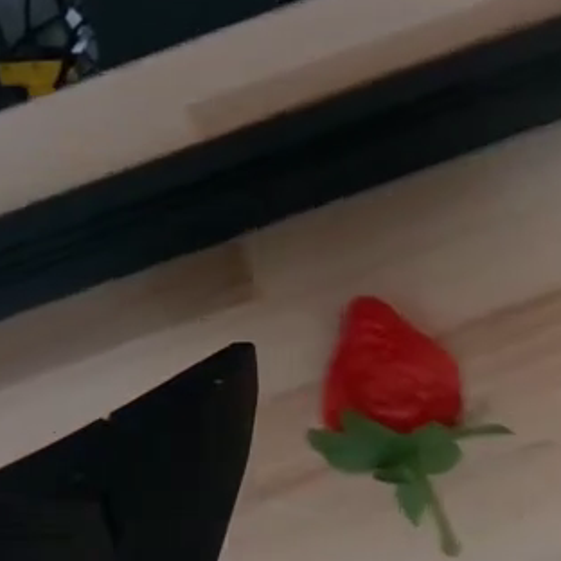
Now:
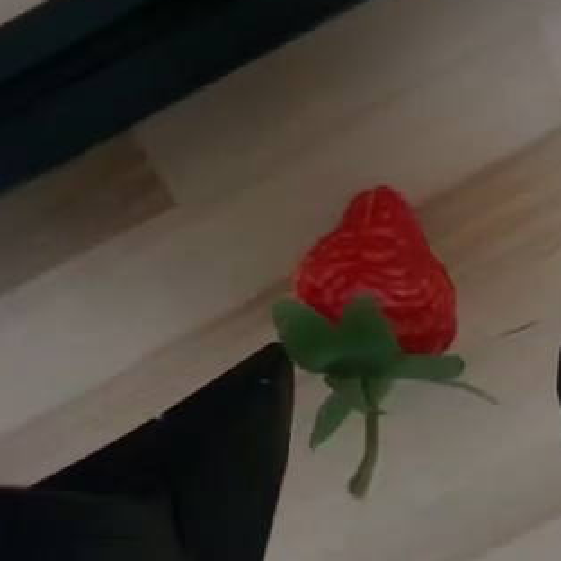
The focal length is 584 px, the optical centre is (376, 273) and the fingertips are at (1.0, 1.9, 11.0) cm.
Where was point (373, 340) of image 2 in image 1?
[380, 435]
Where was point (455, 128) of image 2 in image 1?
[499, 270]
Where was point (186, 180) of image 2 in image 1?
[273, 280]
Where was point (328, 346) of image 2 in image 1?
[354, 449]
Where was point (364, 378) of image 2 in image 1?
[409, 465]
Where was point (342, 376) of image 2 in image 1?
[391, 467]
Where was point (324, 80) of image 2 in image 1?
[396, 219]
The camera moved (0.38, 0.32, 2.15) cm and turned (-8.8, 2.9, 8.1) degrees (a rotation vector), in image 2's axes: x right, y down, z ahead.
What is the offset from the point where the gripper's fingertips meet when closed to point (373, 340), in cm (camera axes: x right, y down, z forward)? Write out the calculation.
In image 1: (380, 435)
Lens distortion: small
With the camera's turn undone = (380, 435) rotated by (8.8, -2.9, -8.1) degrees = (367, 342)
Shift in x = 367 - 373 = -6 px, too small to triangulate
Depth by eye ≈ 9.6 cm
Right of the camera = (x - centre x) · depth / focal length = (373 - 376) · 9.6 / 584 = 0.0 cm
Down from the camera = (y - centre y) · depth / focal length = (340 - 273) · 9.6 / 584 = 1.1 cm
From the fingertips = (right, down, depth) - fingertips = (0.0, 1.1, 9.6) - (1.0, 1.9, 11.0) = (-1.0, -0.8, -1.4) cm
If I closed now, would that point be between the fingertips? maybe
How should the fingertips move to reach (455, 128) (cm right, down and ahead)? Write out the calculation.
In image 1: (499, 270)
Lens distortion: small
With the camera's turn undone = (499, 270) rotated by (8.8, -2.9, -8.1) degrees = (462, 165)
Shift in y = 165 - 128 = 37 px
Pixels from centre = 165 - 273 = -108 px
Depth = (focal length · move down - pixels from centre · move ahead) / shift = (584 · 0.32 - (-108) · 2.15) / 37 = (186.88 - (-232.2)) / 37 = 419.08 / 37 = 11.3 cm
Right of the camera = (x - centre x) · depth / focal length = (455 - 376) · 11.3 / 584 = 1.5 cm
Down from the camera = (y - centre y) · depth / focal length = (128 - 273) · 11.3 / 584 = -2.8 cm
From the fingertips = (right, down, depth) - fingertips = (1.5, -2.8, 11.3) - (1.0, 1.9, 11.0) = (0.5, -4.7, 0.3) cm
If I closed now, would that point be between the fingertips? no
